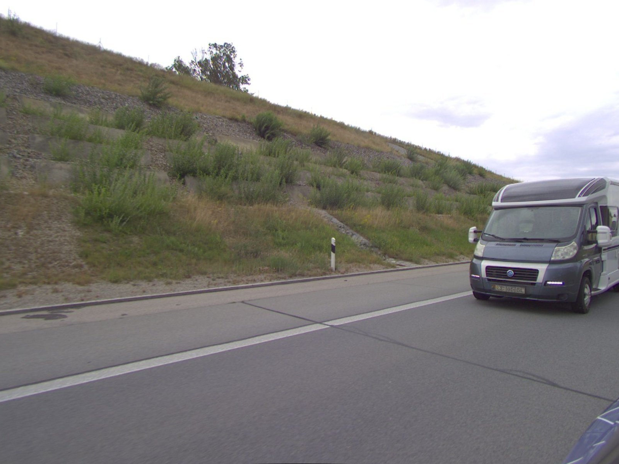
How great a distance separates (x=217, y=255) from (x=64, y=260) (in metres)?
4.13

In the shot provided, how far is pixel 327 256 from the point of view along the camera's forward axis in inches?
560

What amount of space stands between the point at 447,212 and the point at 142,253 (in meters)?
22.8

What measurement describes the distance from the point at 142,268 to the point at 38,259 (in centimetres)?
230

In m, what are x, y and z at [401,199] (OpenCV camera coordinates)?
(7.37, -2.50, 30.80)

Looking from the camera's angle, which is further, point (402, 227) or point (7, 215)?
point (402, 227)

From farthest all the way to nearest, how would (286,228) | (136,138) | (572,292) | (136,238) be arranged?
(136,138) > (286,228) > (136,238) > (572,292)

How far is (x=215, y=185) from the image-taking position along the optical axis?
16839 millimetres

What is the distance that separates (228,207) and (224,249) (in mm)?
3666

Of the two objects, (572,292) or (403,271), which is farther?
(403,271)

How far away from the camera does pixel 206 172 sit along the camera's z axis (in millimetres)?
19163

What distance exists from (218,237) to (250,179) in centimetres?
610

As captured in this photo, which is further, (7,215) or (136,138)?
(136,138)

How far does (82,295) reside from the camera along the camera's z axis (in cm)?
773

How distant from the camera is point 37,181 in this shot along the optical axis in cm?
1389

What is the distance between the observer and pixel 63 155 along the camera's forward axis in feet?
50.8

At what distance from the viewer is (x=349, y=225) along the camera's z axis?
18.7 metres

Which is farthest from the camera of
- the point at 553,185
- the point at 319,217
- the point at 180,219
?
the point at 319,217

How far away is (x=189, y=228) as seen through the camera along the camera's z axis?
1292 centimetres

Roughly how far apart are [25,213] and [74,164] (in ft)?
14.1

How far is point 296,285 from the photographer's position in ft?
34.1

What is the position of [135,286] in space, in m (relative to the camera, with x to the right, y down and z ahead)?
(-4.03, 1.22, 8.80)

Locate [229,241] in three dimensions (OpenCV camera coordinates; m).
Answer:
(-2.72, 0.32, 13.00)
